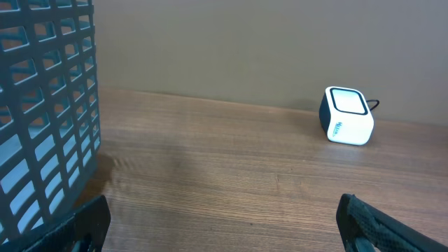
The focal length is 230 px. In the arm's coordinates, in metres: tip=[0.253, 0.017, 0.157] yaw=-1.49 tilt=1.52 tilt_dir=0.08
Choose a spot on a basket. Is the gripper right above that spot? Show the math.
Basket: pixel (50, 138)
Going straight down, the gripper lands: below the picture
Gap right in the picture ≈ -0.165 m
Gap up in the picture ≈ 0.120 m
Picture right, in the arm's axes = (cos(yaw), sin(yaw)) = (cos(-1.49), sin(-1.49)) = (0.081, -0.997)
Picture up, in the arm's axes = (-sin(yaw), cos(yaw)) = (0.997, 0.081)
Move = gap right * picture right + gap up * picture up = -0.165 * (0.081, -0.997) + 0.120 * (0.997, 0.081) = (0.106, 0.174) m
Goal = tip + move = (0.253, 0.017) + (0.106, 0.174) = (0.359, 0.191) m
Distance to move = sqrt(0.106^2 + 0.174^2) = 0.204 m
Lined up (within 0.02 m)? 0.204 >= 0.02, so no
